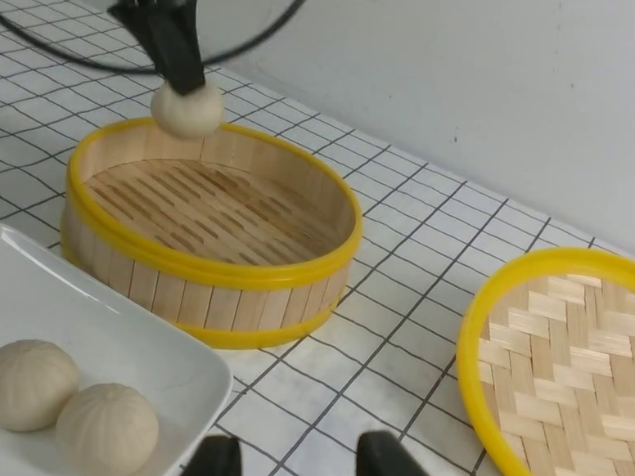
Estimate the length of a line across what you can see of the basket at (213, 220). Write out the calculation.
True size ≈ 22.4 cm
Edges: (78, 146), (340, 296)
Size in pixels = √((340 − 78)² + (296 − 146)²) = 302 px
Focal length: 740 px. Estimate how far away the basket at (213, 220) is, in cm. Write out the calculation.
Depth = focal length × true size ÷ size in pixels = 740 × 22.4 ÷ 302 = 54.9 cm
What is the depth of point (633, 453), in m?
0.473
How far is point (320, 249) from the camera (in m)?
0.573
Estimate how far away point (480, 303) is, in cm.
49.9
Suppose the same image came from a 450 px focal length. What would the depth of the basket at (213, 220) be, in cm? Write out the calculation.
Depth = focal length × true size ÷ size in pixels = 450 × 22.4 ÷ 302 = 33.4 cm
